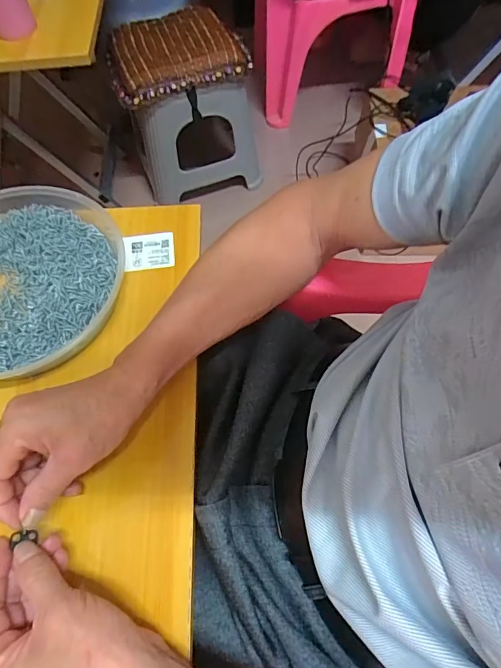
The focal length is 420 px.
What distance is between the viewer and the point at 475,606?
0.223m

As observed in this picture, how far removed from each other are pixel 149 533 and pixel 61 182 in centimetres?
139.5

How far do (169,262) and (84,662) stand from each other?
0.361 meters

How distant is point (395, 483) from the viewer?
0.279 m

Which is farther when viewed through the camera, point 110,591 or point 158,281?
point 158,281

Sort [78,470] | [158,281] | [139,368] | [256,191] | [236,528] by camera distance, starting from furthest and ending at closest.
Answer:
[256,191], [158,281], [236,528], [139,368], [78,470]

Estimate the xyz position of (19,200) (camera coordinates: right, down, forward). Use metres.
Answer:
(-0.255, -0.144, 0.470)

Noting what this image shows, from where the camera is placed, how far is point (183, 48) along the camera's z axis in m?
0.964

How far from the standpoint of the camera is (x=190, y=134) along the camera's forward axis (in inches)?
40.64

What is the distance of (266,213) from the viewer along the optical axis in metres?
0.384

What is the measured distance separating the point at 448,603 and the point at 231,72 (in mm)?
1040

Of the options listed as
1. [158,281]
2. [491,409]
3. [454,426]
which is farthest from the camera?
[158,281]

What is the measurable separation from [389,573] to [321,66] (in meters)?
1.419

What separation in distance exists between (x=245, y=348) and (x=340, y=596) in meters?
0.222

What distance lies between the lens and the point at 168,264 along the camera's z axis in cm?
46.8

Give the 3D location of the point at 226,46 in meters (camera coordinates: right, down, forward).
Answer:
(-0.054, -0.629, 0.979)

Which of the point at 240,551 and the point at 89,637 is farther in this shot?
the point at 240,551

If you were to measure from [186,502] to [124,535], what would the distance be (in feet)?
0.179

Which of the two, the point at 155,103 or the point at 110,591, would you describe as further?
the point at 155,103

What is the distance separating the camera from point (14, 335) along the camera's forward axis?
0.400 metres

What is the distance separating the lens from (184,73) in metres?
0.943

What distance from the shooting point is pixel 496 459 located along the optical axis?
219 millimetres

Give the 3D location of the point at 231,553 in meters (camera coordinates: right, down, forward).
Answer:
(-0.015, 0.173, 0.318)
